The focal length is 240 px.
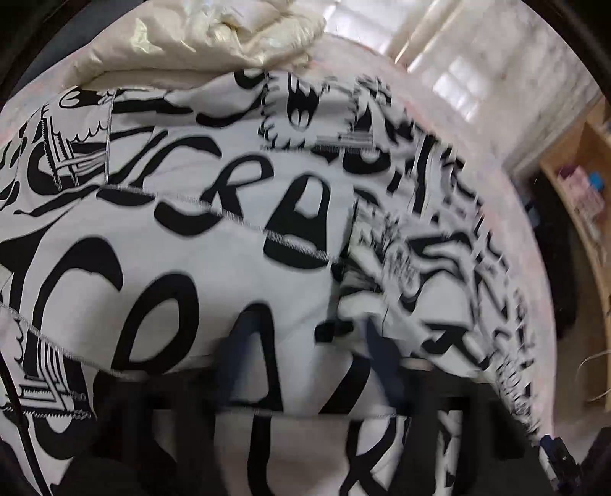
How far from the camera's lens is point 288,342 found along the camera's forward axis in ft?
0.416

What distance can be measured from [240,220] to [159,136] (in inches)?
4.41

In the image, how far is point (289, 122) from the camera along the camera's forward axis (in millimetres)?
184

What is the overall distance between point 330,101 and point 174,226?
0.168 m

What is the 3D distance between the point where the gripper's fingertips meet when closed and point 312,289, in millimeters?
23

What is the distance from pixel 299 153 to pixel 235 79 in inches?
3.53

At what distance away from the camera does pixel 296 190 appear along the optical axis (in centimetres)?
17.4

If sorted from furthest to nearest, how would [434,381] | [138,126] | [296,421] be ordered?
[138,126] > [296,421] > [434,381]

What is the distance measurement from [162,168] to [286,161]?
0.327ft

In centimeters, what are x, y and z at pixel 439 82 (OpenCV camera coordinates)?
(67.7, -89.1, 78.1)

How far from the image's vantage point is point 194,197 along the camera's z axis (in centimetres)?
13.6

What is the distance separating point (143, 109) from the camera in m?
0.133

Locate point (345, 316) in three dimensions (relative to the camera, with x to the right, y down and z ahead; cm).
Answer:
(2.3, 3.2, 12.9)

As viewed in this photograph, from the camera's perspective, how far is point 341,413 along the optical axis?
112 millimetres

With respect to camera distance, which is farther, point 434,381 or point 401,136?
point 401,136

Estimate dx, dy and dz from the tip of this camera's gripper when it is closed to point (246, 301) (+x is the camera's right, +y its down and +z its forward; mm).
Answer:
(-32, -12, -4)

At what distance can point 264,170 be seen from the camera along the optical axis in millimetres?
171

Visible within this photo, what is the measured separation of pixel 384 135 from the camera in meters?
0.201

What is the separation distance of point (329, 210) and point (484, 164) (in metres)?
0.670

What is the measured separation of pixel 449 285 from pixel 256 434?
8.07 inches

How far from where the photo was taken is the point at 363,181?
0.211 m

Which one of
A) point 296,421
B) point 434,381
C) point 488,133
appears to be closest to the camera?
point 434,381

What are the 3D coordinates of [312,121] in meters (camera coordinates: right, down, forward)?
(0.007, -0.125, 0.186)

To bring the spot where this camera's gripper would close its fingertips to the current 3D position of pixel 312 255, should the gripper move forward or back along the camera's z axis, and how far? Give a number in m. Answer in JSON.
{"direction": "forward", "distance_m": 0.026}

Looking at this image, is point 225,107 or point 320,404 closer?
point 320,404

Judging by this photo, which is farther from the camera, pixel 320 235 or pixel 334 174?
pixel 334 174

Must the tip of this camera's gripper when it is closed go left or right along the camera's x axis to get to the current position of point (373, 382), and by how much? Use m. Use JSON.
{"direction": "right", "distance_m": 0.042}
